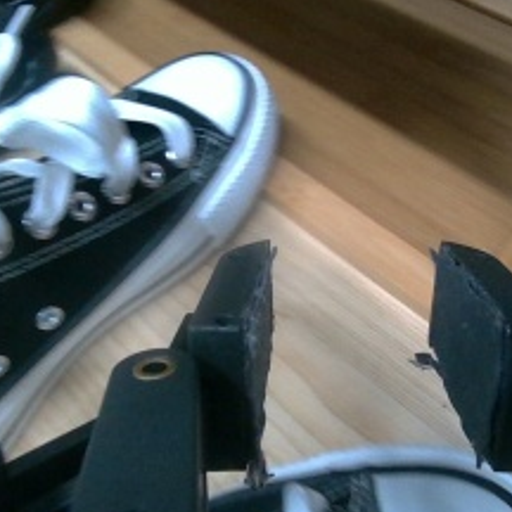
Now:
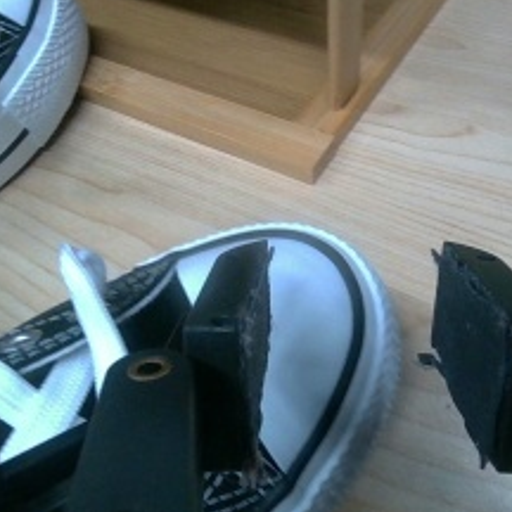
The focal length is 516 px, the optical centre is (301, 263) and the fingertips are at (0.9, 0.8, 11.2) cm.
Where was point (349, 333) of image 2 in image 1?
out of view
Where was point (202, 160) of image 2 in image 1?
[370, 299]
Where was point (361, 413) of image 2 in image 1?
out of view
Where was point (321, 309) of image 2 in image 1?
out of view
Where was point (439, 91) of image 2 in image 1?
out of view
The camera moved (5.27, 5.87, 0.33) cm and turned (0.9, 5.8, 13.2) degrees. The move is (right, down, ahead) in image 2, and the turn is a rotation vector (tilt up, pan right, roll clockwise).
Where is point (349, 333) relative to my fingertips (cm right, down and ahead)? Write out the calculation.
In image 1: out of view, so can't triangulate
Depth by eye ≈ 12.3 cm
Right of the camera = (x - centre x) * depth / focal length = (349 - 301) * 12.3 / 516 = 1.1 cm
Down from the camera = (y - centre y) * depth / focal length = (333 - 263) * 12.3 / 516 = 1.7 cm
From the fingertips = (right, down, depth) - fingertips = (1.1, 1.7, 12.3) - (0.9, 0.8, 11.2) = (0.2, 0.9, 1.1) cm
Between the fingers? maybe
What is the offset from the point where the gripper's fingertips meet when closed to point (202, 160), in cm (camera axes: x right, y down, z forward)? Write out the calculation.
In image 1: (370, 299)
Lens distortion: small
Corrected for the turn = (370, 299) rotated by (-0.9, -5.8, -13.2) degrees = (325, 296)
Shift in y = 296 - 160 = 136 px
Pixels from centre = 296 - 263 = 33 px
Depth = (focal length * move down - pixels from centre * move ahead) / shift = (516 * 5.87 - 33 * 0.33) / 136 = (3028.92 - 10.89) / 136 = 3018.03 / 136 = 22.2 cm
Right of the camera = (x - centre x) * depth / focal length = (202 - 301) * 22.2 / 516 = -4.3 cm
Down from the camera = (y - centre y) * depth / focal length = (160 - 263) * 22.2 / 516 = -4.4 cm
From the fingertips = (right, down, depth) - fingertips = (-4.3, -4.4, 22.2) - (0.9, 0.8, 11.2) = (-5.2, -5.2, 11.0) cm
Between the fingers? no
